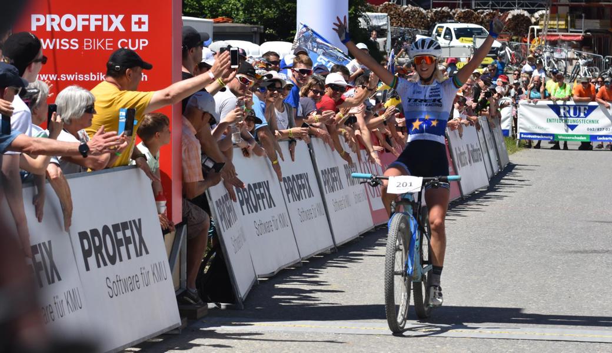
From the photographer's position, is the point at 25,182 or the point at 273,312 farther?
the point at 273,312

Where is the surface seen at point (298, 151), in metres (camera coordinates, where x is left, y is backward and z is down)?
(0.08, -20.58, -0.27)

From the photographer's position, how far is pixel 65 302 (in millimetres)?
5719

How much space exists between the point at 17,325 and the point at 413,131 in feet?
42.1

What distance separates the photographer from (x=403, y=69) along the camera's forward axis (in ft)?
92.9

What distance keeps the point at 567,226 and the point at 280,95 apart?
24.1ft

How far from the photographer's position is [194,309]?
526 inches

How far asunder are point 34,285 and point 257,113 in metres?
17.1

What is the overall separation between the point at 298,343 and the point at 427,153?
7.83ft

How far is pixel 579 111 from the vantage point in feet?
180

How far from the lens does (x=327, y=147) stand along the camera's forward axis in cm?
2277

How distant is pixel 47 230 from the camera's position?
9.09 m

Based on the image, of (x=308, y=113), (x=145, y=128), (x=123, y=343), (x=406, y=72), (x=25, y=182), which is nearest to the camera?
(x=25, y=182)

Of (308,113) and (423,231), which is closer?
(423,231)

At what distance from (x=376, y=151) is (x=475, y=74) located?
1877 cm

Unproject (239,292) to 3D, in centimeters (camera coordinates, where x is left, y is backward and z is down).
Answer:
(50, -1454, 88)

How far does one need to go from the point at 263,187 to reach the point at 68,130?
6960mm

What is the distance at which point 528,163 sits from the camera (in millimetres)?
47344

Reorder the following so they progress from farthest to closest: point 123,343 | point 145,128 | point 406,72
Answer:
point 406,72, point 145,128, point 123,343

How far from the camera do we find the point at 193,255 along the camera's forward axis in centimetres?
1384

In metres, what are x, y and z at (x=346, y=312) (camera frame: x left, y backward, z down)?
(-0.30, -13.98, 1.00)

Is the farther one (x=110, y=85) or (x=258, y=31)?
(x=258, y=31)

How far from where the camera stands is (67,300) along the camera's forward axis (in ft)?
23.0
